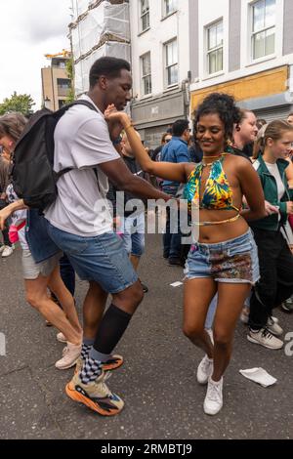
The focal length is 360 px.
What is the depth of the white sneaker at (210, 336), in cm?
270.9
